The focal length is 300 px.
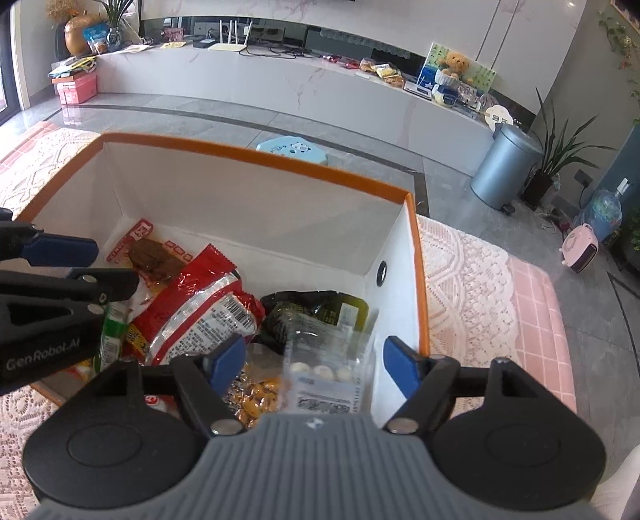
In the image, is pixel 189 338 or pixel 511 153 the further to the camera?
pixel 511 153

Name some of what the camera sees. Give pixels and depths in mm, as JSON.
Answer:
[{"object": "snacks", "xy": [208, 304], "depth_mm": 211}]

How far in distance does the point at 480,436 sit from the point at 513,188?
1.534 m

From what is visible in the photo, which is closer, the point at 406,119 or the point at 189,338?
the point at 189,338

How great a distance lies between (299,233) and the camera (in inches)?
10.73

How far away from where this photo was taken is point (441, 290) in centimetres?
32.6

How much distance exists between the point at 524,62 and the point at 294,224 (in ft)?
5.742

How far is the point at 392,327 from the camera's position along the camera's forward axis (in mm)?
200

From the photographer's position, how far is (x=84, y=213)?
0.218 meters

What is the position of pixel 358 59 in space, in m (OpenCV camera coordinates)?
(0.235, -1.178, 1.363)

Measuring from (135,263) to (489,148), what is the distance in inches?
62.41

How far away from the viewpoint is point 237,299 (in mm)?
224

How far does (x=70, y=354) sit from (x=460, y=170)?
5.546ft

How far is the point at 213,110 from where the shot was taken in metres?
1.330

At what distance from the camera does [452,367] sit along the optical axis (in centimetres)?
8.7

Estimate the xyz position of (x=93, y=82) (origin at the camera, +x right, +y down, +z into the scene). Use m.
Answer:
(-1.472, -1.240, 1.261)

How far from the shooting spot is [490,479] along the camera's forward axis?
0.037 m

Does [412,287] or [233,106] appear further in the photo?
[233,106]
